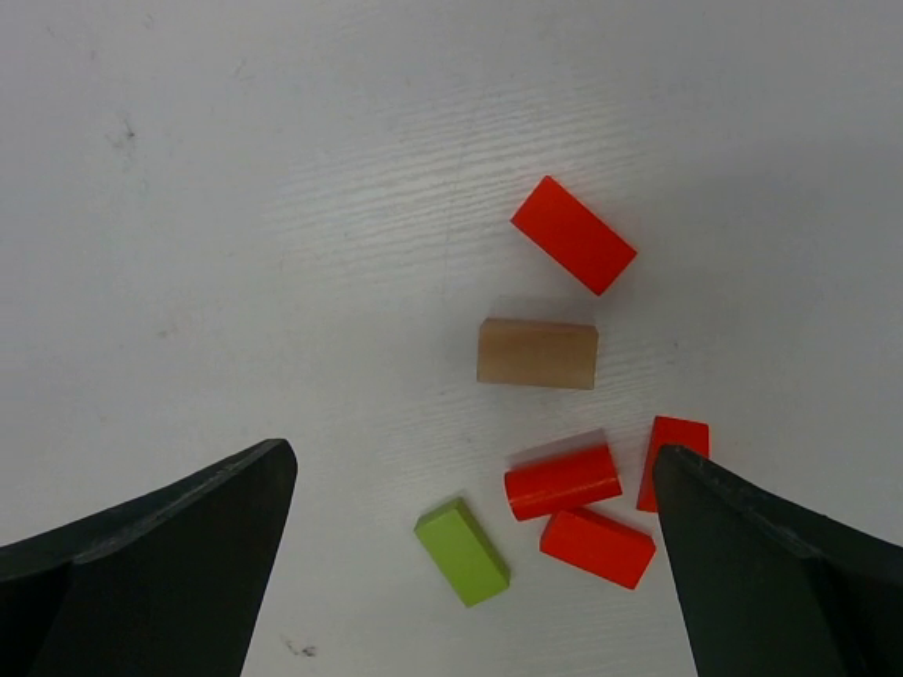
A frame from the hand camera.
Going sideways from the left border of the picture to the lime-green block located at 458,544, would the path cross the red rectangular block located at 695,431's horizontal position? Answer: No.
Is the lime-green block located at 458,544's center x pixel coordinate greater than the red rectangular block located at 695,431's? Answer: No.
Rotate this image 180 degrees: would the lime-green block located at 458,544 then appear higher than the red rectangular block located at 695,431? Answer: Yes.
